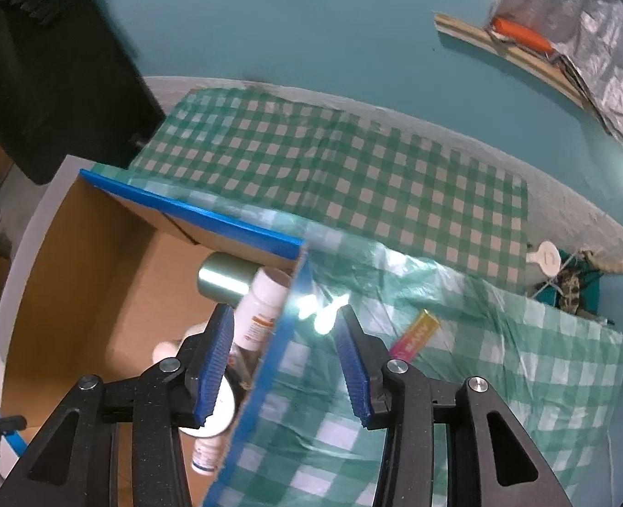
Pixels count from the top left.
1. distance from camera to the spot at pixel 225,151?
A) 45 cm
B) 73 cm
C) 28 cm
B) 73 cm
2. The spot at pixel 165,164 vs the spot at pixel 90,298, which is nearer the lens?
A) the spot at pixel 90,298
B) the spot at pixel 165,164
A) the spot at pixel 90,298
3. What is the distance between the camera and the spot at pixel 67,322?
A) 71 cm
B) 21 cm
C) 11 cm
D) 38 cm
B) 21 cm
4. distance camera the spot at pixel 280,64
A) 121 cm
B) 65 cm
B) 65 cm
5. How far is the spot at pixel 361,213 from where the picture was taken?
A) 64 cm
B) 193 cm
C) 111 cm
A) 64 cm
